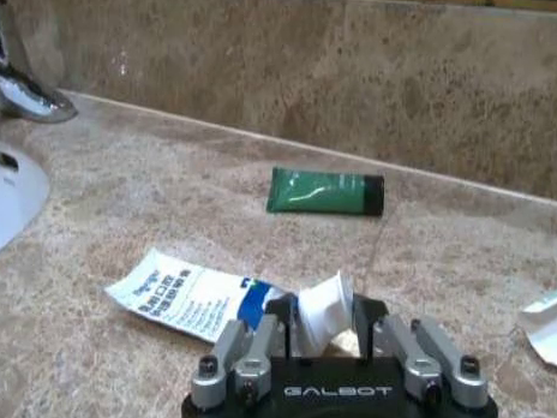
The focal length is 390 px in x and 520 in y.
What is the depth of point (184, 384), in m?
0.215
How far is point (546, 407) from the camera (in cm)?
20.2
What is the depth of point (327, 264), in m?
0.289
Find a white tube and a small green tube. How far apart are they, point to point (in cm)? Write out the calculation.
White tube: at (199, 298), depth ≈ 25.4 cm
Small green tube: at (325, 192), depth ≈ 33.6 cm
Difference across the image ≈ 10.1 cm
Depth difference = 33.6 − 25.4 = 8.2 cm
Total distance = √(difference across the image² + depth difference²) = √(10.1² + 8.2²) = 13.0 cm
